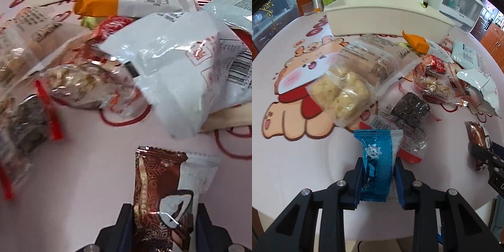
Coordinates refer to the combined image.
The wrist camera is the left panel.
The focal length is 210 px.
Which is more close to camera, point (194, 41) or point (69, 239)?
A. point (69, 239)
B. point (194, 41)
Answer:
B
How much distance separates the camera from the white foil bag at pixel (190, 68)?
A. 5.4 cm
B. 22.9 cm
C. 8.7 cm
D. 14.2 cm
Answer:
C
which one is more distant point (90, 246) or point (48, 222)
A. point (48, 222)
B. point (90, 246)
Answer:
A
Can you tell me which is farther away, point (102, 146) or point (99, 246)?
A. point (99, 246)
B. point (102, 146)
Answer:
B
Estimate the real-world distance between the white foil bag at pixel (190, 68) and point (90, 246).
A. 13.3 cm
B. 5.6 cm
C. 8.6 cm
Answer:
C
